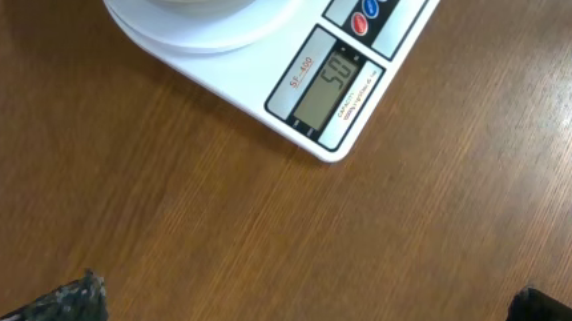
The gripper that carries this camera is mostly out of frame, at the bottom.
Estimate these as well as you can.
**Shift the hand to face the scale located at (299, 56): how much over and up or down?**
Left by 0.3 inches and up by 0.2 inches.

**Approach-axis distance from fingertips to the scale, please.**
8.4 inches.

